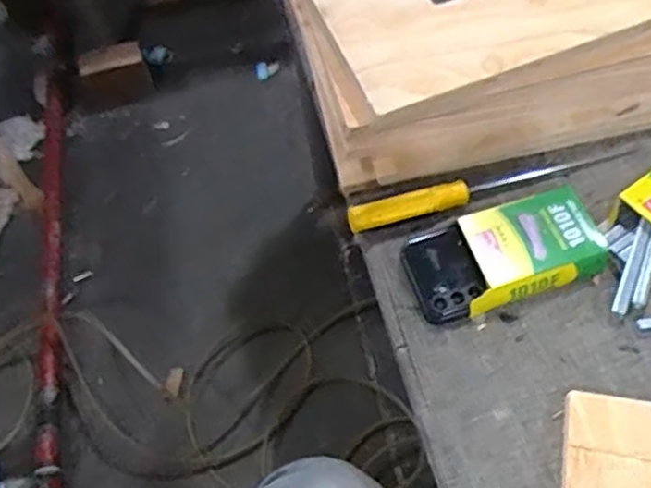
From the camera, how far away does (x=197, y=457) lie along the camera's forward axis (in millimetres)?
1063

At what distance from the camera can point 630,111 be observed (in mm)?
658

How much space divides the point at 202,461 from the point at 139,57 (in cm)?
83.0

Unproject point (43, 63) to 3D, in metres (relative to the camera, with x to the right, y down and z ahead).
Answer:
(-0.592, -0.380, 1.474)

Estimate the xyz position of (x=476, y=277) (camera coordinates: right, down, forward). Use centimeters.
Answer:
(12.9, 2.9, 58.2)

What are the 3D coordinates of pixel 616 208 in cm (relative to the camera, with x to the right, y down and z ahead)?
(26.2, -3.2, 61.3)

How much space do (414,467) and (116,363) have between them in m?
0.495

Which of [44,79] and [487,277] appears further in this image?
[44,79]

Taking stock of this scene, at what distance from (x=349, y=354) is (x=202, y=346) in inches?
9.88

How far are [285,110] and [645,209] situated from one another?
98.8 cm

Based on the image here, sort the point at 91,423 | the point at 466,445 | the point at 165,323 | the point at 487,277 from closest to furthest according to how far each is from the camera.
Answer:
the point at 466,445 < the point at 487,277 < the point at 91,423 < the point at 165,323

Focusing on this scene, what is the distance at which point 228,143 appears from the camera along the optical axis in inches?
57.02

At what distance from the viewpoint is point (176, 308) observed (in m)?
1.225

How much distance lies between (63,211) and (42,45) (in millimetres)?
441

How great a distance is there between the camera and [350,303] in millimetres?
1175

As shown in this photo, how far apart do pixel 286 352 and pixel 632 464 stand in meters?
0.712

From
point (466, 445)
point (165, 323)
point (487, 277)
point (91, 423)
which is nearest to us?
point (466, 445)

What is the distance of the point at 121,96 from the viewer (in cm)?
149.8

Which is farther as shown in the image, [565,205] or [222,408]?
[222,408]

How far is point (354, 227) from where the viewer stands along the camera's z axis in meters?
0.622

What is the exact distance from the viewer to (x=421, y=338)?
1.908ft

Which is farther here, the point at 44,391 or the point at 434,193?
the point at 44,391

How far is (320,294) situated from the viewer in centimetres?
120.1
